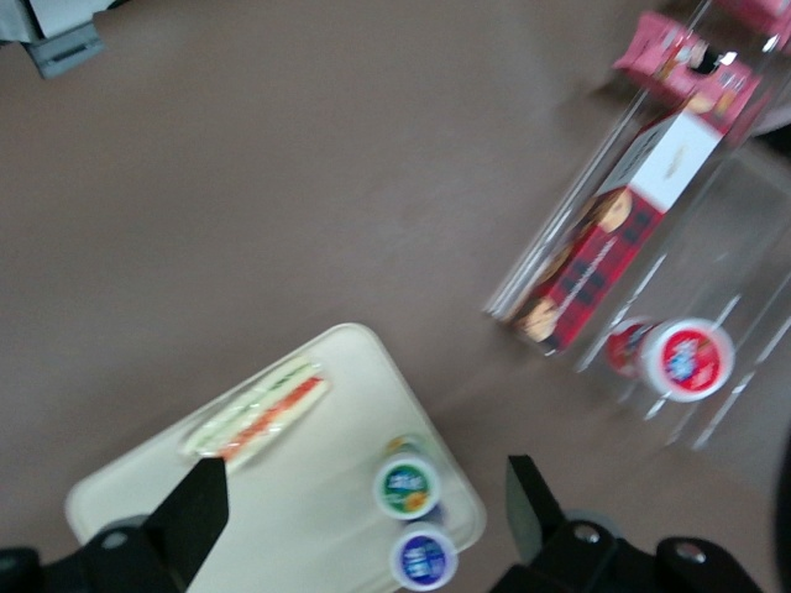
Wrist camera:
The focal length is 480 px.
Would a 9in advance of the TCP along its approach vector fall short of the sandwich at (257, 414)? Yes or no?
Yes
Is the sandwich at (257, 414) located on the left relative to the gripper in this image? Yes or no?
Yes
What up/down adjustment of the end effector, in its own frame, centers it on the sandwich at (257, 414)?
Down 4.3in
